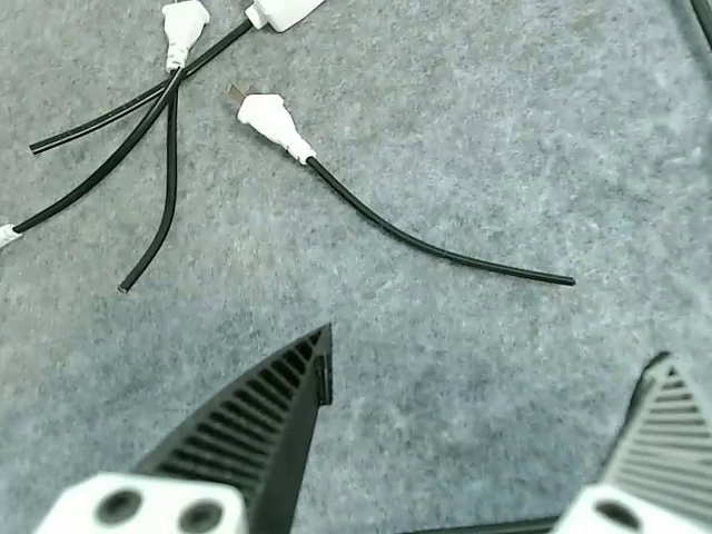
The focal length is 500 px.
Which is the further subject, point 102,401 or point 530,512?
point 102,401

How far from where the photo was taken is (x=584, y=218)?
19.7 centimetres

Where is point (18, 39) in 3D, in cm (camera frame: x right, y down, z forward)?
(-21.6, -14.6, 31.9)

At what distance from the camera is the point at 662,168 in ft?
0.633

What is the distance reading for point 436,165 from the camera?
220mm

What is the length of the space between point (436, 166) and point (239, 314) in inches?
4.37

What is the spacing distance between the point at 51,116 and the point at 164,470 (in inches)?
11.30

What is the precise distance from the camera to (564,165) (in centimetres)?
20.4

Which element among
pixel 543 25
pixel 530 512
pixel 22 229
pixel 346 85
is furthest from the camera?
pixel 22 229

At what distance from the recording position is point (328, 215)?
22.9 centimetres

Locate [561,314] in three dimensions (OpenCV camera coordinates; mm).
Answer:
(78, 18, 192)

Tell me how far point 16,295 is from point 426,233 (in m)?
0.224

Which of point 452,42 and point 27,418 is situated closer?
point 452,42

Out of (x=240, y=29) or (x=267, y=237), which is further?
(x=240, y=29)

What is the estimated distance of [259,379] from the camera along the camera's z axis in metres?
0.105

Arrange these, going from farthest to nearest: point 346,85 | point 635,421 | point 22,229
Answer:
point 22,229 → point 346,85 → point 635,421

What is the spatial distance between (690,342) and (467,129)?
11.8cm

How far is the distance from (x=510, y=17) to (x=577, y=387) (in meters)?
0.162

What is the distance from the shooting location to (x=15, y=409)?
0.257m

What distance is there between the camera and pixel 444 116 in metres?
0.224

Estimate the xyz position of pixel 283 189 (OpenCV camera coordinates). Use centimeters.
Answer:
(-3.5, -3.7, 23.9)

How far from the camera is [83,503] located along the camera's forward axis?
7.0 centimetres

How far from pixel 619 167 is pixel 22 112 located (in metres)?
0.326
